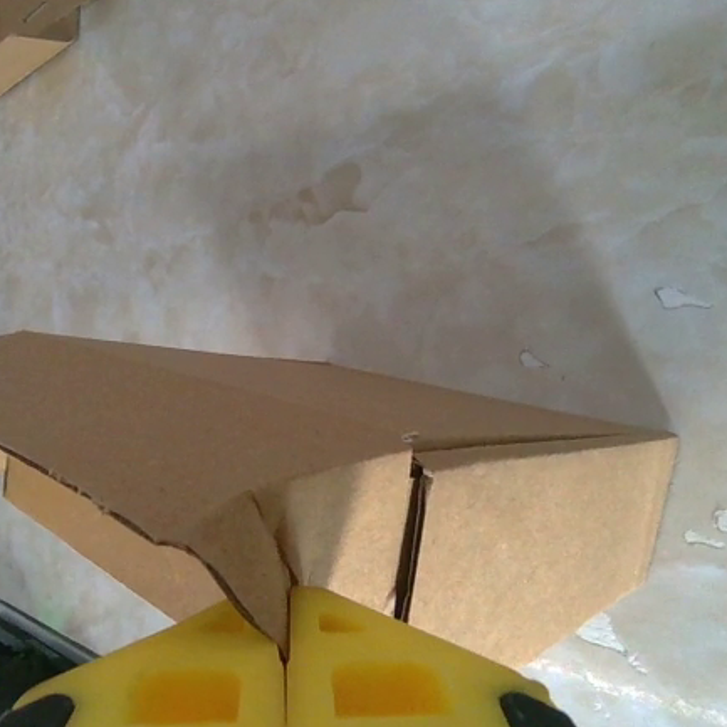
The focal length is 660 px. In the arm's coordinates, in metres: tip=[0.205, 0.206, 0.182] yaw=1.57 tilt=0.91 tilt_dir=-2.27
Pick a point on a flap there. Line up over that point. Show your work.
Flap there: pixel (266, 571)
Where the gripper would land: (425, 581)
Error right in the picture ≈ 0.008 m, after correcting for the viewing angle (in raw pixels, the point is left of the landing spot)
Error up in the picture ≈ 0.010 m
Picture right, in the arm's axes = (cos(yaw), sin(yaw)) = (cos(1.57), sin(1.57)) = (0.001, 1.000)
Picture up, in the arm's axes = (-sin(yaw), cos(yaw)) = (-1.000, 0.001)
Move = error right * picture right + error up * picture up = 0.008 * (0.001, 1.000) + 0.010 * (-1.000, 0.001) = (-0.010, 0.008) m
New position = tip + move = (0.205, 0.206) + (-0.010, 0.008) = (0.195, 0.214) m
Length of the move = sqrt((-0.010)^2 + 0.008^2) = 0.013 m
Lined up before the move (within 0.02 m)? 0.013 < 0.02, so yes
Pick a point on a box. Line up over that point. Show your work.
Box: pixel (249, 444)
Where the gripper would land: (425, 581)
Error right in the picture ≈ -0.008 m
Error up in the picture ≈ 0.026 m
Picture right, in the arm's axes = (cos(yaw), sin(yaw)) = (cos(1.57), sin(1.57)) = (0.001, 1.000)
Picture up, in the arm's axes = (-sin(yaw), cos(yaw)) = (-1.000, 0.001)
Move = error right * picture right + error up * picture up = -0.008 * (0.001, 1.000) + 0.026 * (-1.000, 0.001) = (-0.026, -0.008) m
New position = tip + move = (0.205, 0.206) + (-0.026, -0.008) = (0.179, 0.198) m
Length of the move = sqrt((-0.026)^2 + (-0.008)^2) = 0.027 m
Lined up before the move (within 0.02 m)? 0.027 >= 0.02, so no
